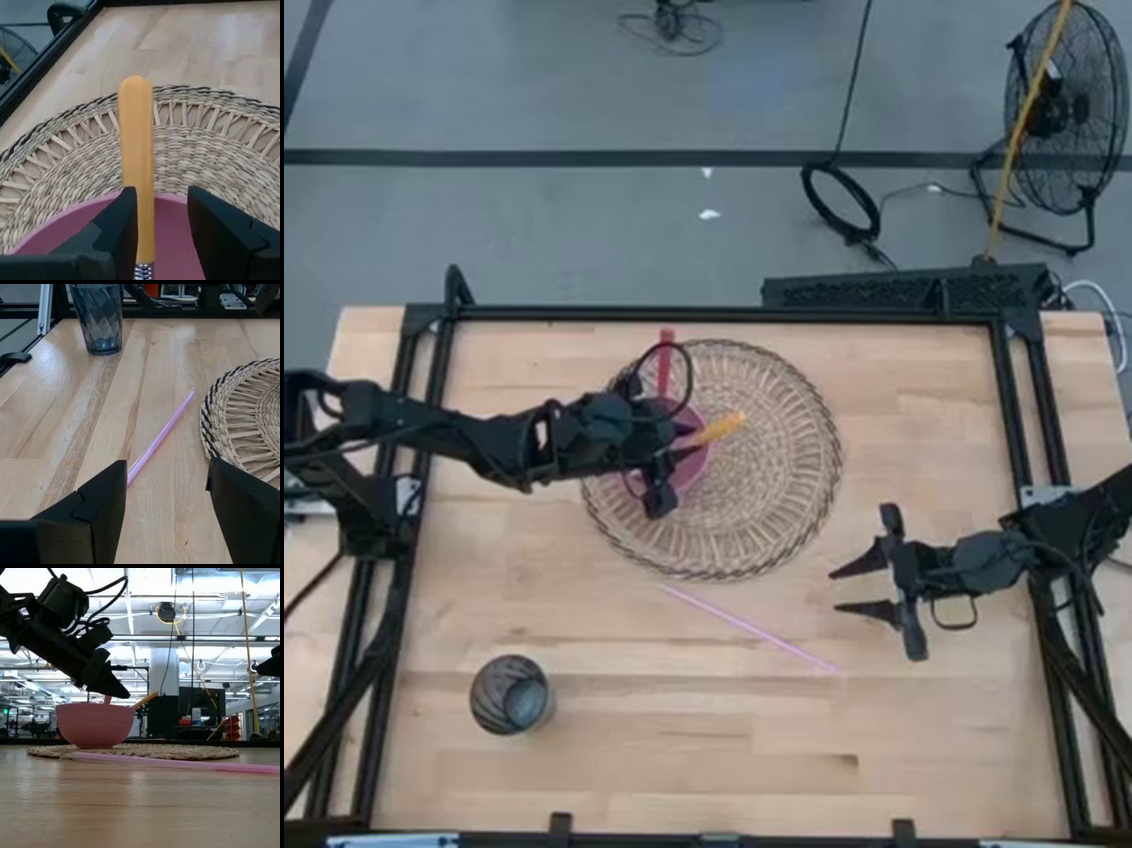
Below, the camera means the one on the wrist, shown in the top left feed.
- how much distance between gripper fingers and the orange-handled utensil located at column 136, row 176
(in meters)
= 0.015
